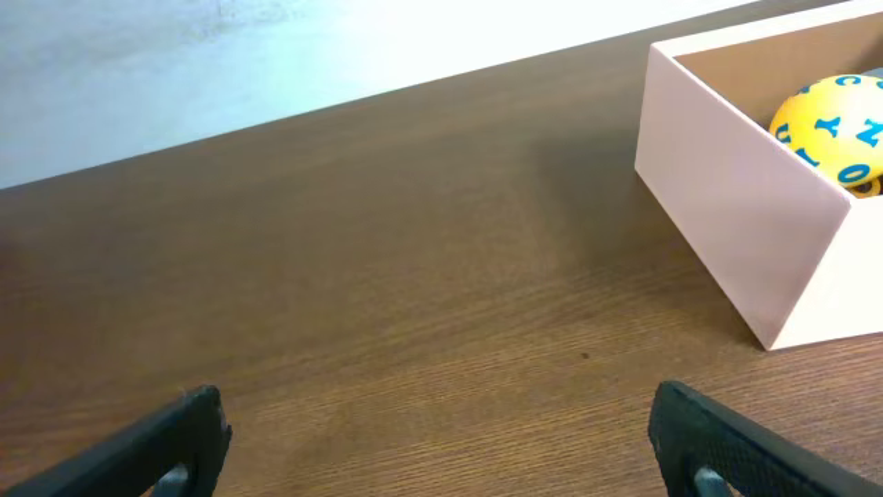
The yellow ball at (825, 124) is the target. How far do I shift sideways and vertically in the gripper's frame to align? Right by 8.5 inches / up by 1.0 inches.
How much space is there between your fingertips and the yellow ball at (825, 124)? Around 11.2 inches.
